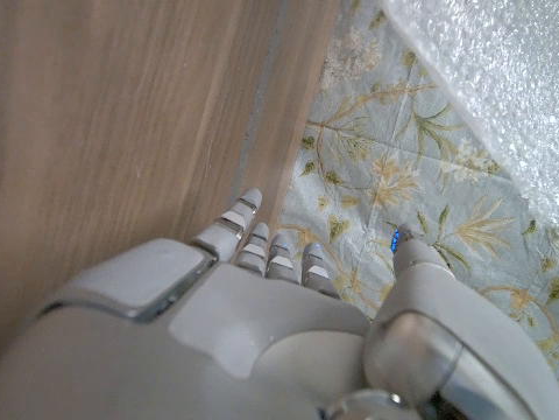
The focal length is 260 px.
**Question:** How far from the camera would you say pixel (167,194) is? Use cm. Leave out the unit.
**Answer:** 18.7

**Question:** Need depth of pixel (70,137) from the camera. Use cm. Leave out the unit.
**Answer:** 12.0

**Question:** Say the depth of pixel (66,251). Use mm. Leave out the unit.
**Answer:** 132

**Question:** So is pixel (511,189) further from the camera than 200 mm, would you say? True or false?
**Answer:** true

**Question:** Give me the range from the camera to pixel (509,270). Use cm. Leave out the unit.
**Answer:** 44.8

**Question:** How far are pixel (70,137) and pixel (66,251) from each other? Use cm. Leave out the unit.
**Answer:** 4.8

